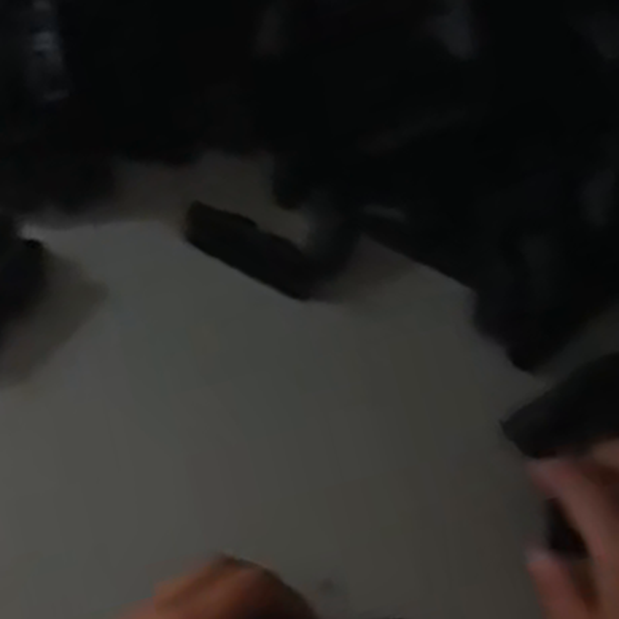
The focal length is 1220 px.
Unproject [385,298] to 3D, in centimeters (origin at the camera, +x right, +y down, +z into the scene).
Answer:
(3.6, -0.5, 60.1)

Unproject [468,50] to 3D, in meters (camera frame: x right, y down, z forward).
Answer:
(0.074, -0.122, 0.600)

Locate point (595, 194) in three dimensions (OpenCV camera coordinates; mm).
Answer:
(135, -54, 607)

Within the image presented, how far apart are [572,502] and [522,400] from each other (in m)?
0.092

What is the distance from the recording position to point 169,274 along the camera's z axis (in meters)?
0.597

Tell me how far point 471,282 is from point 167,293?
5.78 inches

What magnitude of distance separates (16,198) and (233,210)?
110 millimetres

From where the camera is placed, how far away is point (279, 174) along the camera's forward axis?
2.076 ft

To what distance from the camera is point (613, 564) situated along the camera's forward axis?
1.556ft

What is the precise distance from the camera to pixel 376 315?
0.596 m

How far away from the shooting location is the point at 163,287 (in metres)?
0.592

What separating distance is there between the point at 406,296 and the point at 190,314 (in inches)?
4.15

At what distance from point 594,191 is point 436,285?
3.39 inches

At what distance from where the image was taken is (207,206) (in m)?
0.615

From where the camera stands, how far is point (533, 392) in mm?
584

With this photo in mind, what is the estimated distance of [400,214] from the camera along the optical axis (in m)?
0.618

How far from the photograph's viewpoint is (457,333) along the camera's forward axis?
0.593 metres
